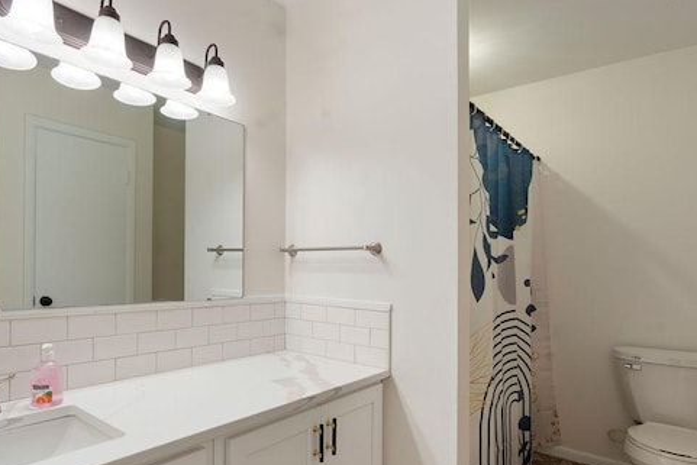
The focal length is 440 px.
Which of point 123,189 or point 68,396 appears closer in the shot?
point 68,396

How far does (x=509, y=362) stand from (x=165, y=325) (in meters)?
1.76

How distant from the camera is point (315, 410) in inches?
54.4

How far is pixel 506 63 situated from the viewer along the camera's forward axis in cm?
275

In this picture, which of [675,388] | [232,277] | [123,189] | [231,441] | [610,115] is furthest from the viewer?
[610,115]

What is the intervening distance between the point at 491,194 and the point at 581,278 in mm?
1038

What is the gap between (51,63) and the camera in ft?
4.16

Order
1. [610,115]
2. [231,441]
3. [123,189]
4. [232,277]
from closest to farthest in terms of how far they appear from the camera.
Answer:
[231,441] < [123,189] < [232,277] < [610,115]

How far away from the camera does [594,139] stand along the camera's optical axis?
281 cm

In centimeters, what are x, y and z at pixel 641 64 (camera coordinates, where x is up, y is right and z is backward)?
(97, 167, -272)

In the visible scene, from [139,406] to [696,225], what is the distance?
2.83 m

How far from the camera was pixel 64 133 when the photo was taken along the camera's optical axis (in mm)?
1310

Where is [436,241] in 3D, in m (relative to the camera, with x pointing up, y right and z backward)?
(-0.03, 0.31, -1.63)

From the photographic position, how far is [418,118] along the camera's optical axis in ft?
5.57

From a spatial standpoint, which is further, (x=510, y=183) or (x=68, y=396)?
(x=510, y=183)

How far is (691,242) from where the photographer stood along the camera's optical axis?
8.30 ft

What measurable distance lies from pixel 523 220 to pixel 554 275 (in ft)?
1.81

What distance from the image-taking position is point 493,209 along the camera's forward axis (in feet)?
7.32

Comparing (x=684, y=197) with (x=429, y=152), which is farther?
(x=684, y=197)

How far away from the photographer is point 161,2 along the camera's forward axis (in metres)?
1.58

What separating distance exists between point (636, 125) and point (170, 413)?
2865 mm

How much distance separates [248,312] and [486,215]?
118 cm

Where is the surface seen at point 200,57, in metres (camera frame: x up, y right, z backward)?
(0.70, -0.60, -1.72)
